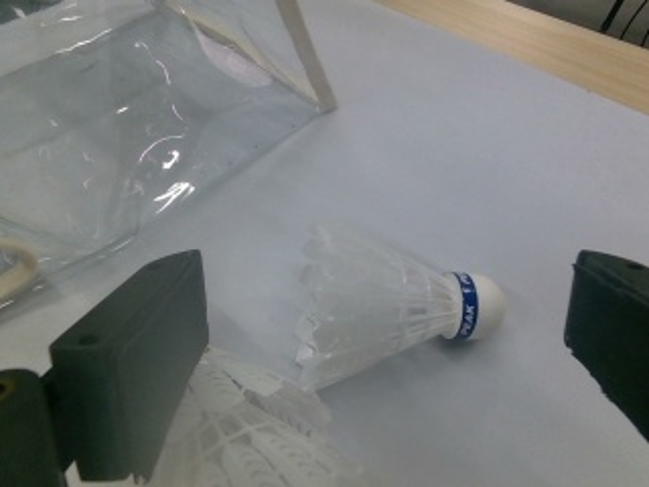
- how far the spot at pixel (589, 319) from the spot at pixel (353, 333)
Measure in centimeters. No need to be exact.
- 7 cm
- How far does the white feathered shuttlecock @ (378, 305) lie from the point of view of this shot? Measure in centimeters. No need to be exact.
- 14 cm
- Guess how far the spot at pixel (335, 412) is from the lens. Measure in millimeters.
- 166 mm
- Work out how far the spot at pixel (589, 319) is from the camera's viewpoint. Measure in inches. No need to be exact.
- 3 in
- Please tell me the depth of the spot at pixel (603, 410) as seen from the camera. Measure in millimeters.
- 156 mm
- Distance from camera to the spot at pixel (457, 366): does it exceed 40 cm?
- no
